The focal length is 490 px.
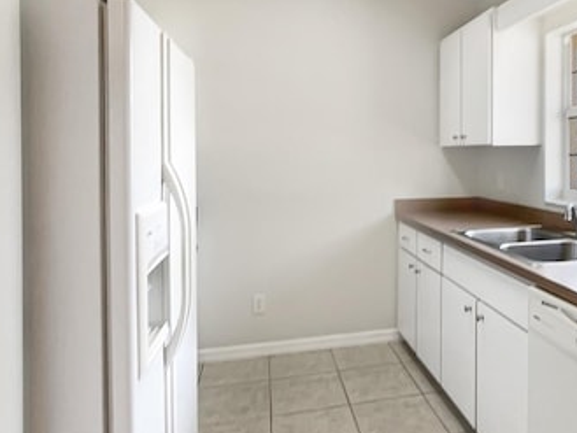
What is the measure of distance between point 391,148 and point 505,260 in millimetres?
1797

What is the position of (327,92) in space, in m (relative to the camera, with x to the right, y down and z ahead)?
(0.28, -0.83, 3.27)

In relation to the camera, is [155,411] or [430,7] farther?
[430,7]

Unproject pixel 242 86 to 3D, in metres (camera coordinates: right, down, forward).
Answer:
(-0.25, -0.82, 3.22)

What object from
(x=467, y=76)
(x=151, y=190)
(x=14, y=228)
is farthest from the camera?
(x=467, y=76)

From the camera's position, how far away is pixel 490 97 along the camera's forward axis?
101 inches

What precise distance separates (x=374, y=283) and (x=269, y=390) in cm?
103

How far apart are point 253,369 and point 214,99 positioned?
5.59ft

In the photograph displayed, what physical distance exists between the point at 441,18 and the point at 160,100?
264cm

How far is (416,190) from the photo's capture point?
11.0ft

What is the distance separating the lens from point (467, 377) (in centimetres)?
209

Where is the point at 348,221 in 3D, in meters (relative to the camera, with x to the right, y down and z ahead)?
(0.43, 0.04, 3.33)

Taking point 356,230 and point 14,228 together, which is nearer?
point 14,228

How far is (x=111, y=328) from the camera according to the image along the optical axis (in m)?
1.10

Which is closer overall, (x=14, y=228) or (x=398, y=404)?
(x=14, y=228)

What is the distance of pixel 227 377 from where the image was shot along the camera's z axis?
3.04 metres

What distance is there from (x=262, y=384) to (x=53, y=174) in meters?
2.12

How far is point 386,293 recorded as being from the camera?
339 centimetres

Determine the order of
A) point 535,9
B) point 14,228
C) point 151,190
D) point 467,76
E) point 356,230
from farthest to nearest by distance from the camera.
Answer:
1. point 356,230
2. point 467,76
3. point 535,9
4. point 151,190
5. point 14,228

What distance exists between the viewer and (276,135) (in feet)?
10.7

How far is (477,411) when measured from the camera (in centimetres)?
198

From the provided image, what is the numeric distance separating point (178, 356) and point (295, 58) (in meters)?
2.22

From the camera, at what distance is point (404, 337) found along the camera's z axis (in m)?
3.23
